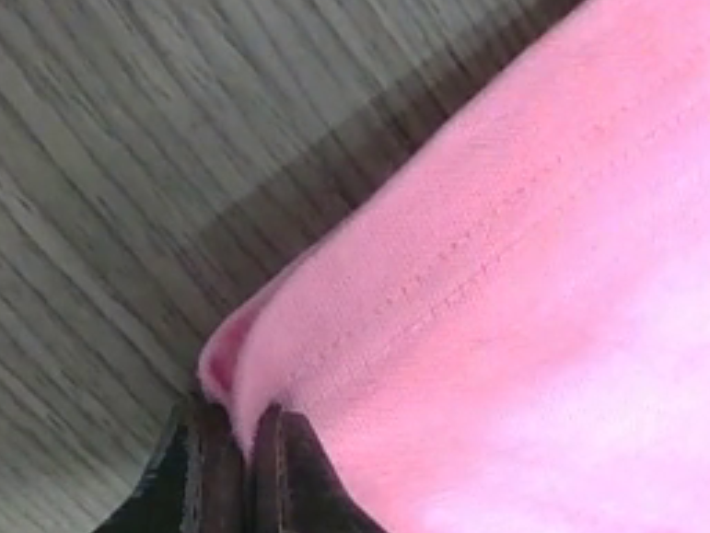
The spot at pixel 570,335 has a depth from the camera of 163 mm.
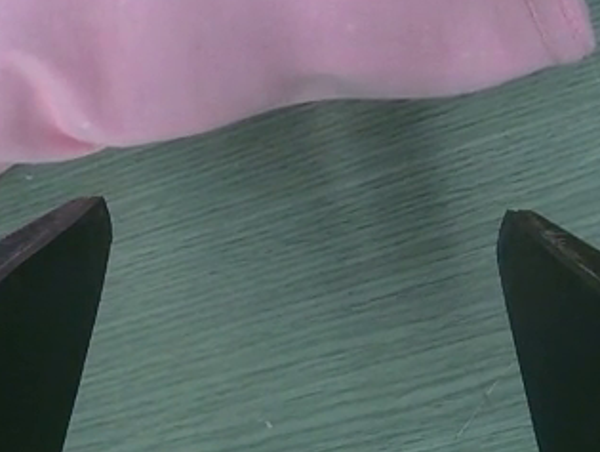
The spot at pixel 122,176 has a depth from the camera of 239 mm.
